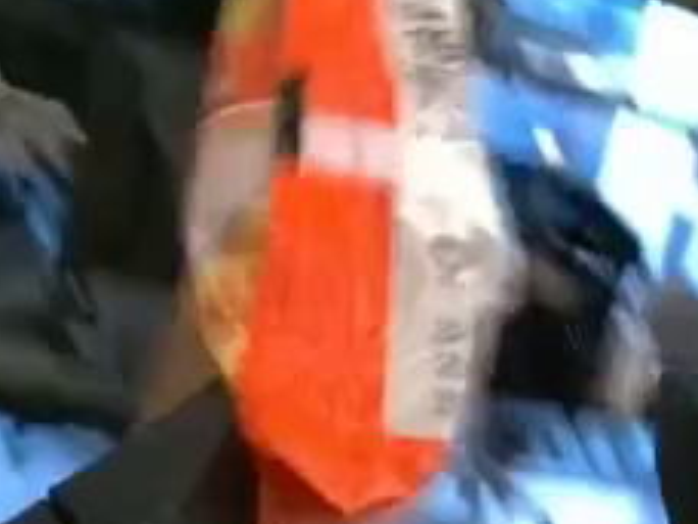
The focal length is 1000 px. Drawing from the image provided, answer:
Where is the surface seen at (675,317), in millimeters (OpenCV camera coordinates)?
(908, 152, 2729)

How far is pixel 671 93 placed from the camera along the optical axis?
4.159m

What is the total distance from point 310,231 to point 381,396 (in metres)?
0.018

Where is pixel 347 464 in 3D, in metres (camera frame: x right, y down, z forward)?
(0.000, 0.019, 0.093)

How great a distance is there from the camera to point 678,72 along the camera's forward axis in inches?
163.27

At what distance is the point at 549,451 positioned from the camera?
3.804 m

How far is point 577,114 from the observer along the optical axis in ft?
13.424

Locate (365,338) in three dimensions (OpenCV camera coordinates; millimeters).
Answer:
(2, 7, 96)

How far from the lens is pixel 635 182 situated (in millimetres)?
4210

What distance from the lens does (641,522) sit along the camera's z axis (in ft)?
13.174

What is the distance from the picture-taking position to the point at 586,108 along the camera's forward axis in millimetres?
4098

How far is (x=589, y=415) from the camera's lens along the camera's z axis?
250.0cm

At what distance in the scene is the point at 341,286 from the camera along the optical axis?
0.098 metres
